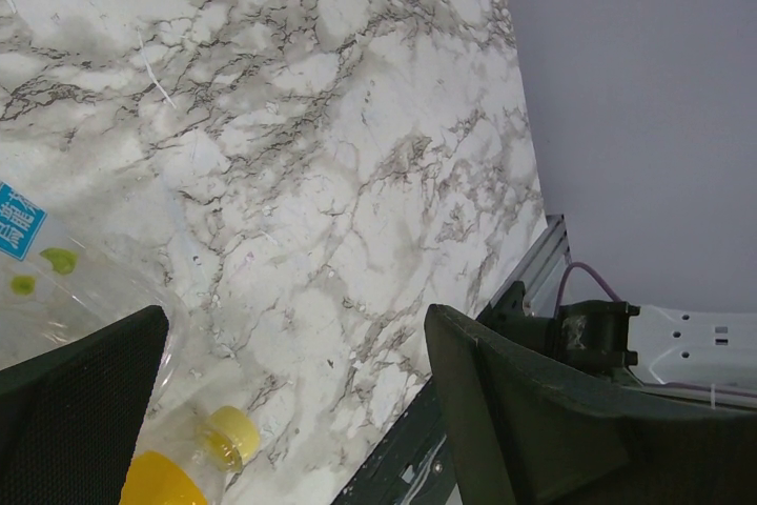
Estimate the left/right move needed to align the gripper with the yellow-orange bottle at (x=174, y=476). Answer in centimeters. Answer: left by 5.5 cm
